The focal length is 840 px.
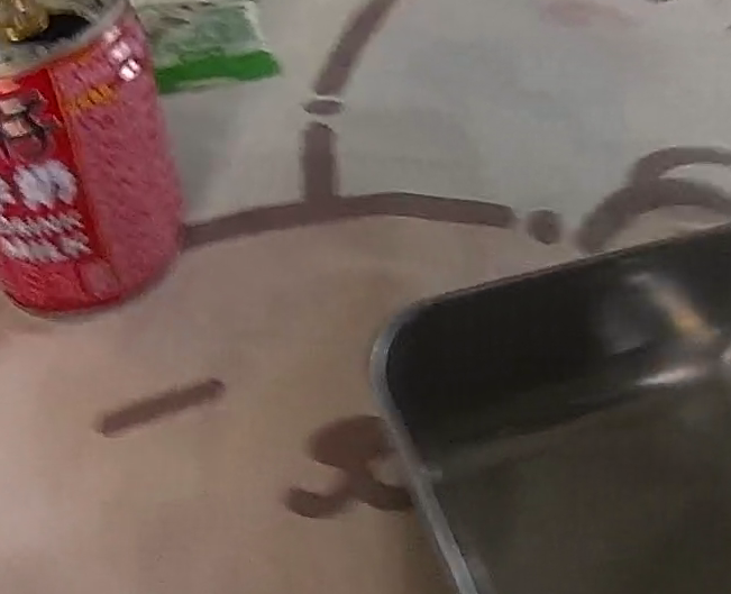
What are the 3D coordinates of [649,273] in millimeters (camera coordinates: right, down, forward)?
(76, -8, 217)

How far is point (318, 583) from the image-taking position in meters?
0.20

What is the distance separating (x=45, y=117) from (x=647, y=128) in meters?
0.23

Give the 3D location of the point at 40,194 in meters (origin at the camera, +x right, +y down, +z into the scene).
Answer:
(-0.086, -0.030, 0.213)

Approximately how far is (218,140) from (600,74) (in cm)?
16.2

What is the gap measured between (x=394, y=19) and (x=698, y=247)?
0.644ft

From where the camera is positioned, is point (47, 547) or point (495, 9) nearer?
point (47, 547)

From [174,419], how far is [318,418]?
0.04 metres

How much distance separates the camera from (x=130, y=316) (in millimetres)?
250

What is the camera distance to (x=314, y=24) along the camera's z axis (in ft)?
1.18

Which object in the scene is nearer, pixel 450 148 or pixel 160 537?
pixel 160 537

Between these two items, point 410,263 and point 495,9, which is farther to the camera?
point 495,9

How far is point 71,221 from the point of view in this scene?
0.22 meters

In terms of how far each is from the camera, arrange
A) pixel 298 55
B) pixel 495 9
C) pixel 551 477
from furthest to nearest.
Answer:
pixel 495 9 → pixel 298 55 → pixel 551 477

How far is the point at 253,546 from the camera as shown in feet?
0.66

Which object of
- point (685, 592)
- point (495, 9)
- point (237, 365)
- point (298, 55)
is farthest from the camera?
point (495, 9)

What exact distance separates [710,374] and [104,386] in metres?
0.18

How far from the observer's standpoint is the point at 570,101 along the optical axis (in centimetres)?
32.6

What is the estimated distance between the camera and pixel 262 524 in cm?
20.5

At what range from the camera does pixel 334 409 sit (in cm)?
22.9

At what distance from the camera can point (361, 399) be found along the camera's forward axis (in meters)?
0.23

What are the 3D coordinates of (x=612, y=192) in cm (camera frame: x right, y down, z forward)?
(8.8, -3.9, 29.1)

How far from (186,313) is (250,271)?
0.082ft
